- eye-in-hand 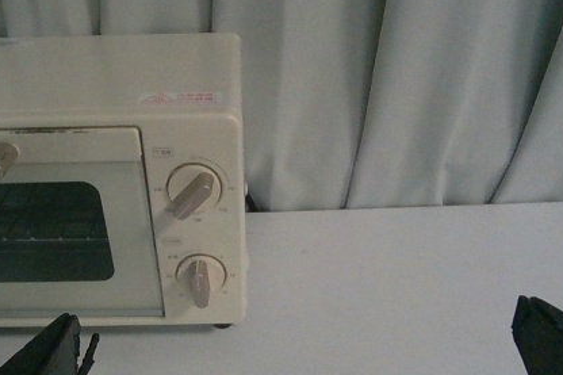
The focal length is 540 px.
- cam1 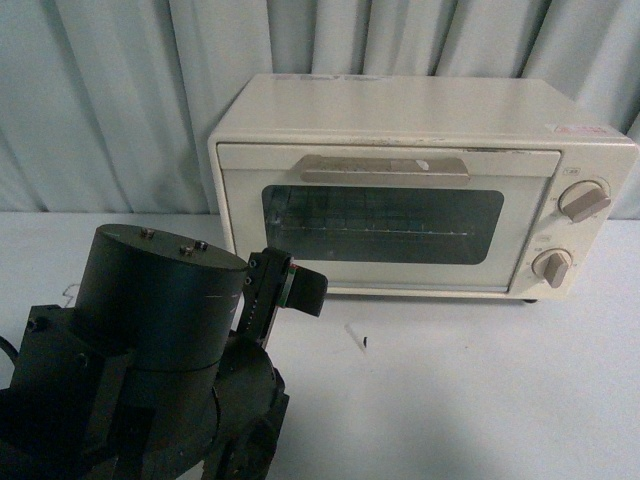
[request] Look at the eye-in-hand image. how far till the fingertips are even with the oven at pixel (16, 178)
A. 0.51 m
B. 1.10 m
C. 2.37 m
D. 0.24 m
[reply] D. 0.24 m
